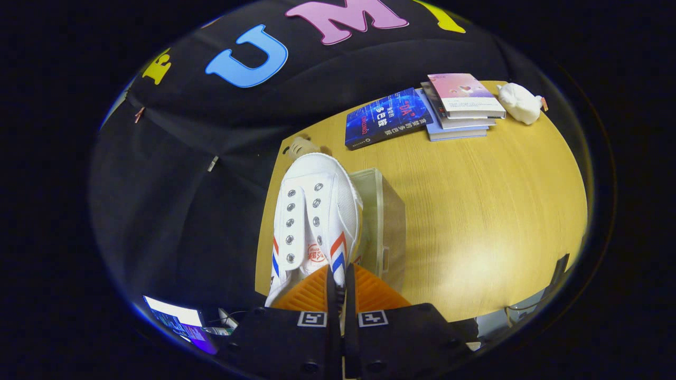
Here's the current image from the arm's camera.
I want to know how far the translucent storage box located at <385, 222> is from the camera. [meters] about 0.217 m
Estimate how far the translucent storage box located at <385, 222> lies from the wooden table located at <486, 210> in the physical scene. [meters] about 0.246 m
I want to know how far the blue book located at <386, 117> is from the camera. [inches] about 17.4 in
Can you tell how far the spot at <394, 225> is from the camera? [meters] about 0.259 m
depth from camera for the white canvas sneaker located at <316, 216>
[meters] about 0.147 m
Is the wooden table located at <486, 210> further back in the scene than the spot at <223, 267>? no
